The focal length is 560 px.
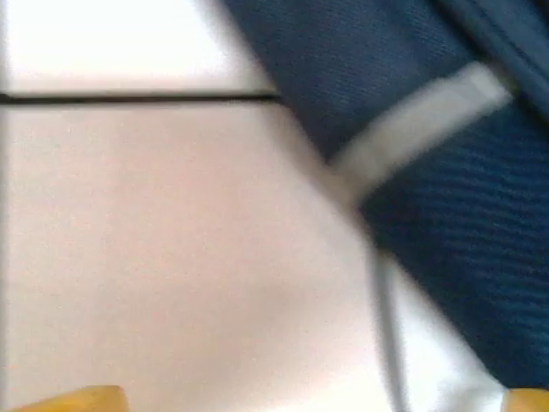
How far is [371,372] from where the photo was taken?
14.4 centimetres

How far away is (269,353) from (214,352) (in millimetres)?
14

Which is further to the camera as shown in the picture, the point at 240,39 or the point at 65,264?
the point at 240,39

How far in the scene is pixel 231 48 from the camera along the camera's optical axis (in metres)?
0.163

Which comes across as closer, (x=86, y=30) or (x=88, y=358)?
(x=88, y=358)

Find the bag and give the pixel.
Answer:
[532, 171]

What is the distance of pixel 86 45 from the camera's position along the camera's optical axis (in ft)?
0.511

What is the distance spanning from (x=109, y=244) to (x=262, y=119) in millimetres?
54

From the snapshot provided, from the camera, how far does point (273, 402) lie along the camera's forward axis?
13.9 centimetres

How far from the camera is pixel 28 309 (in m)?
0.136

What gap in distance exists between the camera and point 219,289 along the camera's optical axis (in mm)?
144

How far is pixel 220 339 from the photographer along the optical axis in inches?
5.54

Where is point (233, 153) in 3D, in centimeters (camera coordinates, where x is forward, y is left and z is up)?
(15.4, 1.1, 1.4)

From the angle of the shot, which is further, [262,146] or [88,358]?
[262,146]

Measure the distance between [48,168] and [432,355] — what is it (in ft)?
0.370

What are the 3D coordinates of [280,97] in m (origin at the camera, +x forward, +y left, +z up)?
(0.161, -0.002, 0.031)

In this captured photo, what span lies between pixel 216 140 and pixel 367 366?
7.3cm

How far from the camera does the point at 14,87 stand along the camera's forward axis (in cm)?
15.0
